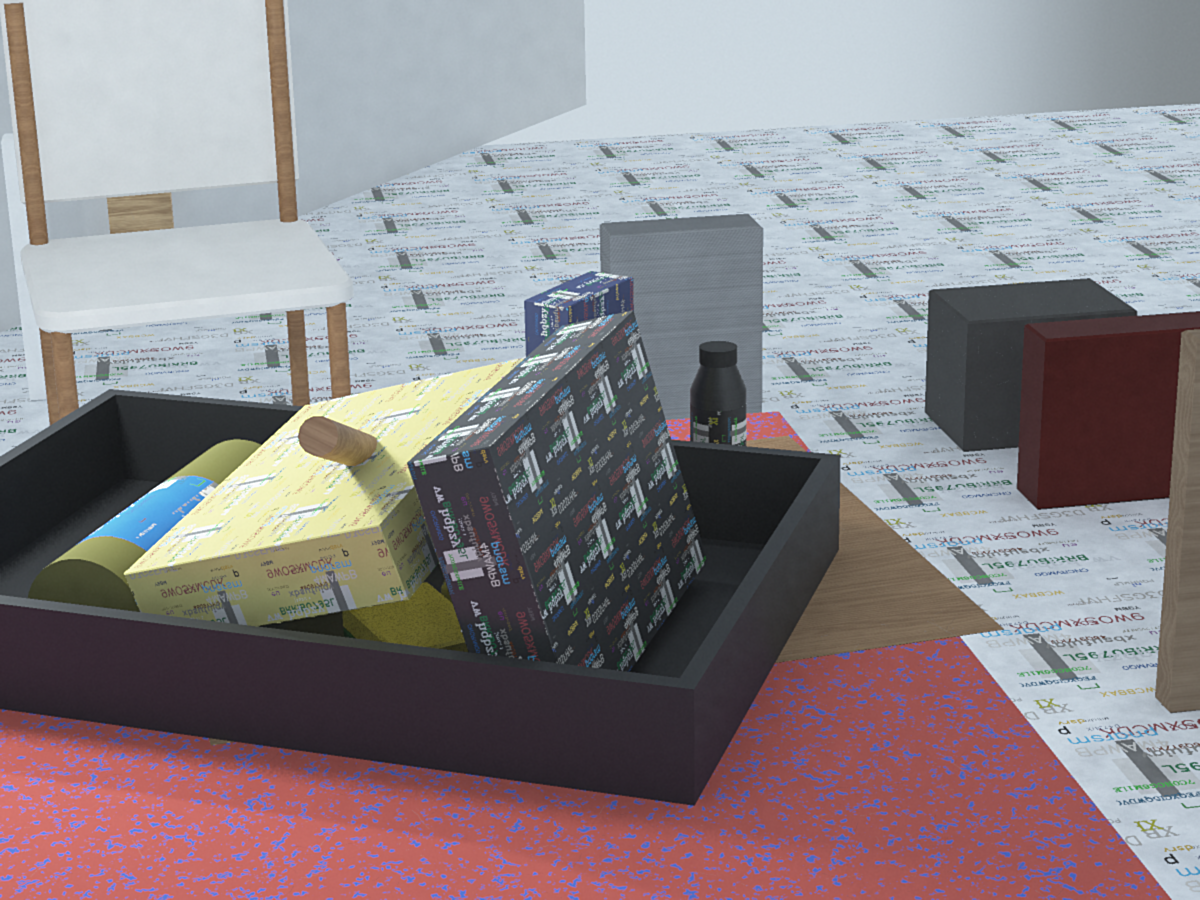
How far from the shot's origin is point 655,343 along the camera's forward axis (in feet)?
11.67

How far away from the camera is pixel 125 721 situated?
1.41 meters

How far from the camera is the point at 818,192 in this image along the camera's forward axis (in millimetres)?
5536

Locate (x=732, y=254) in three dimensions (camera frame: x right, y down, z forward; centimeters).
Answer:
(20.9, -30.8, 353.0)

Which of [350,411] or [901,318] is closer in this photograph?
[350,411]

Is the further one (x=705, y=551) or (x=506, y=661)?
(x=705, y=551)

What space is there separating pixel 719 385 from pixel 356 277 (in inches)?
126.49

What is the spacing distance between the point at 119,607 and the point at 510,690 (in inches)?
11.25

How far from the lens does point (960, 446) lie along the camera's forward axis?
12.421 feet

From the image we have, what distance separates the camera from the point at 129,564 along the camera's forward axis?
1.44 m

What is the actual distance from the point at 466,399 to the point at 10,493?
0.37m

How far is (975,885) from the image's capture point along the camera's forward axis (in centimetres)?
121.5

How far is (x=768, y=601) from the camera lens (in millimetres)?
1444

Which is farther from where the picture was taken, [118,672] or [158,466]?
[158,466]

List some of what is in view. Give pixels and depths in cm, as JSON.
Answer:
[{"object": "bottle", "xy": [718, 397], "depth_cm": 174.8}]

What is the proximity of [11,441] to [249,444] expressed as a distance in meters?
2.42

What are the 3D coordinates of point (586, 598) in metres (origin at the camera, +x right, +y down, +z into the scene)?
(-0.008, 0.092, 1.388)

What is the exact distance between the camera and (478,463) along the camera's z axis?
51.31 inches
